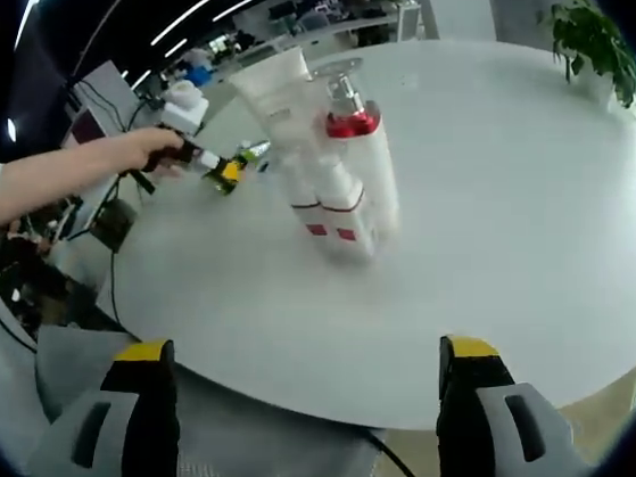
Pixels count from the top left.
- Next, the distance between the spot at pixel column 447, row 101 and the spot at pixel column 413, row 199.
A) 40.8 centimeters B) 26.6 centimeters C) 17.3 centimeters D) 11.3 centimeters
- B
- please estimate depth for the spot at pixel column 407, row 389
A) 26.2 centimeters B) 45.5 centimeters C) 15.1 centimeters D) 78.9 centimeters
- C
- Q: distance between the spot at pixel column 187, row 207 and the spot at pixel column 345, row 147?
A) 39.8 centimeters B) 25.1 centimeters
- A
